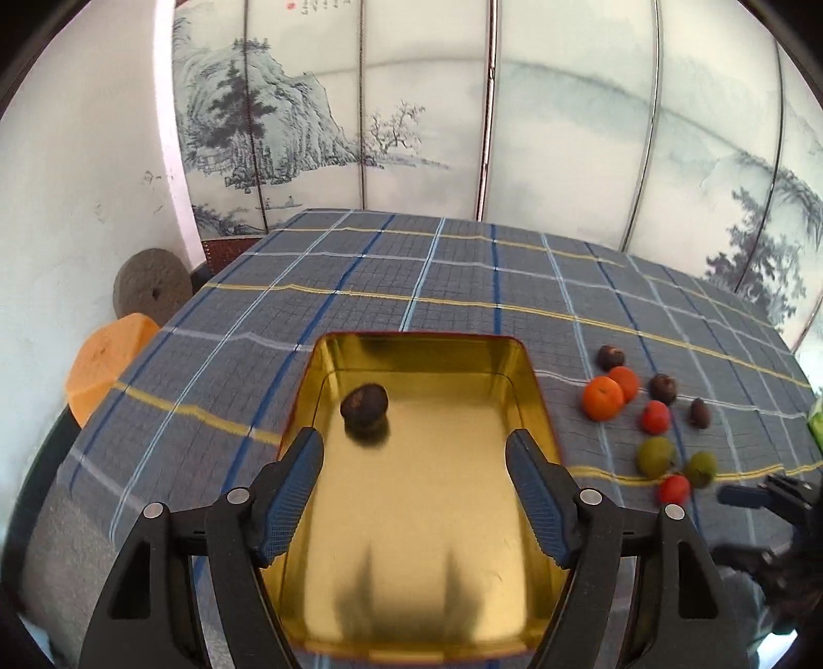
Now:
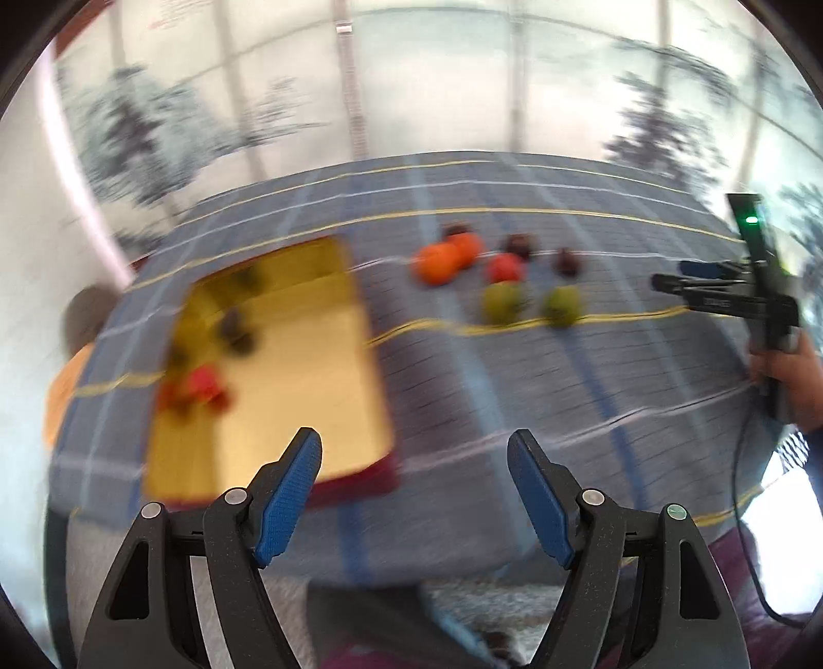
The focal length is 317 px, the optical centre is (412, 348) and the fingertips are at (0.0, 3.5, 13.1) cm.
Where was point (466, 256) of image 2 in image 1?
[629, 395]
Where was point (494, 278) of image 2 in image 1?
[653, 427]
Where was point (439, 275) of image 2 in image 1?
[610, 413]
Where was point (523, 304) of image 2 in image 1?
[673, 461]
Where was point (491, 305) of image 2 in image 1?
[651, 460]
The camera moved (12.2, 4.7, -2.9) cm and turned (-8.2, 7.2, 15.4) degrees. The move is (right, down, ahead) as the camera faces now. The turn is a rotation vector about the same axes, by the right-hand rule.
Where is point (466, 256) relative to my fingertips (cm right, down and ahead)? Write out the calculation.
Match in image 1: (629, 395)
Lens distortion: too large to triangulate
Depth ≈ 30.5 cm
Right of the camera ≈ 5.4 cm
Down from the camera ≈ -9.2 cm
From the fingertips = (right, down, depth) − fingertips = (5.4, -9.2, 30.5) − (0.0, 3.5, 13.1) = (5.4, -12.7, 17.4) cm
Between the fingers? no
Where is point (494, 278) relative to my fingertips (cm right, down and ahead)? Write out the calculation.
Match in image 1: (653, 427)
Lens distortion: too large to triangulate
Depth ≈ 29.0 cm
Right of the camera ≈ 7.8 cm
Down from the camera ≈ -6.7 cm
From the fingertips = (right, down, depth) − fingertips = (7.8, -6.7, 29.0) − (0.0, 3.5, 13.1) = (7.8, -10.2, 15.9) cm
Between the fingers? no
